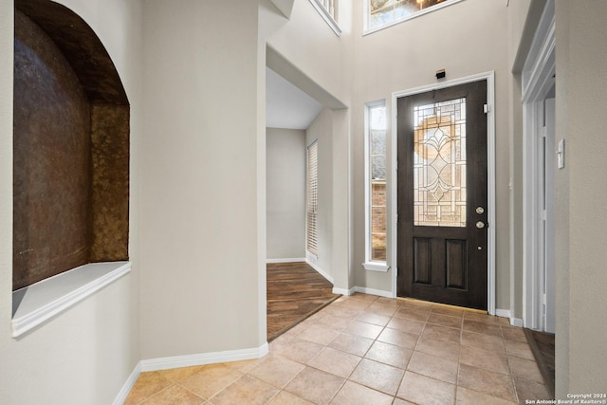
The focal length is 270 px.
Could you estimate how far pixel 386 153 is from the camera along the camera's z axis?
339 cm

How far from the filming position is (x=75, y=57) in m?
1.43

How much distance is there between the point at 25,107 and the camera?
1.14 m

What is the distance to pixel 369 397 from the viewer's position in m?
1.62

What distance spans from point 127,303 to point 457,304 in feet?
10.1

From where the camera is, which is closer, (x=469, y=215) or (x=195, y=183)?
(x=195, y=183)

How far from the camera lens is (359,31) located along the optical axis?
11.6ft

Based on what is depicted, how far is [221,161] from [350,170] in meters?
1.94

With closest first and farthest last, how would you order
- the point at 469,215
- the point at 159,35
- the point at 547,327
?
the point at 159,35
the point at 547,327
the point at 469,215

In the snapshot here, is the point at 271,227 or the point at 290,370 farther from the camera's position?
the point at 271,227

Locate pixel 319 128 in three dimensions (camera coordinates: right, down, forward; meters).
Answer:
(0.28, -1.31, 4.86)

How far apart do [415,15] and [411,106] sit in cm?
104

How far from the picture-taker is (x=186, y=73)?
6.31 ft

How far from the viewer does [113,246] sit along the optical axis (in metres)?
1.68

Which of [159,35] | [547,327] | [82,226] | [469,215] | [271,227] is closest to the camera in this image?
[82,226]

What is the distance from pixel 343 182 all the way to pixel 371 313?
1.56 meters

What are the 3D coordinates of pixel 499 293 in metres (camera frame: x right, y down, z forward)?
(1.99, 0.92, 2.78)

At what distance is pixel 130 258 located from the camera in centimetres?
172

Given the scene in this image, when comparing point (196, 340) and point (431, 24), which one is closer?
point (196, 340)

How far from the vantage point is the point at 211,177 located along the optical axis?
1.98m

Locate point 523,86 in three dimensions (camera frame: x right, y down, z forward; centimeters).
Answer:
(201, -106, 252)

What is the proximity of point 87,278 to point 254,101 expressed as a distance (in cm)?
151

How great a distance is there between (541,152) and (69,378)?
3487 millimetres
